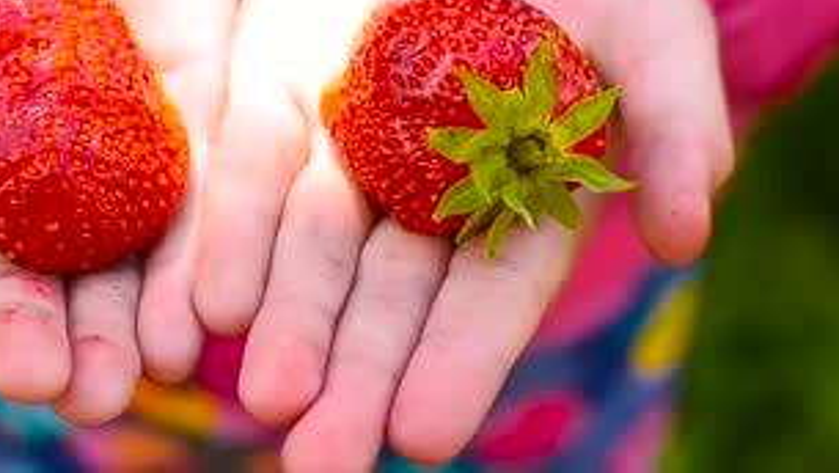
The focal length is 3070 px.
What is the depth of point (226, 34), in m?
0.575
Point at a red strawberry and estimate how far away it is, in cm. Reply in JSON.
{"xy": [28, 114], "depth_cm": 52.8}
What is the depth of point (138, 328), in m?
0.522
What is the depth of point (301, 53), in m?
0.569
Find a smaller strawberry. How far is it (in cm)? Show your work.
Pixel: (471, 116)
Edge pixels: (336, 78), (634, 185)
Span in pixels = √((634 − 336)² + (185 − 78)²) = 317 px
True span ≈ 5.5 cm
Distance = focal length × true span ÷ span in pixels = 3070 × 5.5 ÷ 317 = 53.3 cm
